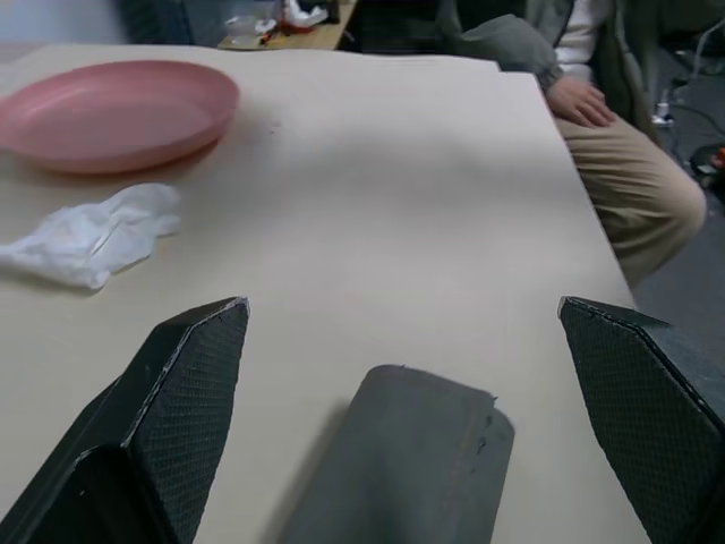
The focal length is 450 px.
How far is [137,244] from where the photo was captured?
283mm

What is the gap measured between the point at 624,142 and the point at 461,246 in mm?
749

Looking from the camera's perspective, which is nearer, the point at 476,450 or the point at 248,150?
the point at 476,450

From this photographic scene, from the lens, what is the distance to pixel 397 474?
146 millimetres

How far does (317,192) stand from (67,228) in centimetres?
16.4

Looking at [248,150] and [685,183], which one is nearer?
[248,150]

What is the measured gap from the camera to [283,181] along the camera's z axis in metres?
0.337

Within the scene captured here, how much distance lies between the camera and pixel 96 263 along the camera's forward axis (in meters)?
0.263

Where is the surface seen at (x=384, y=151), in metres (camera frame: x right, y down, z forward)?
(0.019, -0.100, 0.370)

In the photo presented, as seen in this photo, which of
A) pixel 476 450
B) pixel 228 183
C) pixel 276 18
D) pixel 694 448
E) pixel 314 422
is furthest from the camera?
pixel 276 18

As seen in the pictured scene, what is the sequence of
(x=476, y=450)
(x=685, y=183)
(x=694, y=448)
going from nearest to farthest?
(x=694, y=448) < (x=476, y=450) < (x=685, y=183)

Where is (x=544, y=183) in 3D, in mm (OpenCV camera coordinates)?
(139, -68, 341)

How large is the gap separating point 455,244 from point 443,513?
0.177m

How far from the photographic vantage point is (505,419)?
0.542ft

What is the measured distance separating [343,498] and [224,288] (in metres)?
0.150

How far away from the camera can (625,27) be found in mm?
949

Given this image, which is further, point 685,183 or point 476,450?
point 685,183

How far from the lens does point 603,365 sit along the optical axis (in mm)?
84

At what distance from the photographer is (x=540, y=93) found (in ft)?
1.564

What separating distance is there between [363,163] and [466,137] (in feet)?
0.336

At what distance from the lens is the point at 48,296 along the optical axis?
253 millimetres

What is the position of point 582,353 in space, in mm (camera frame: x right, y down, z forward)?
(46, 17, 93)

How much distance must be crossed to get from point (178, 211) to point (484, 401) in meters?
0.244
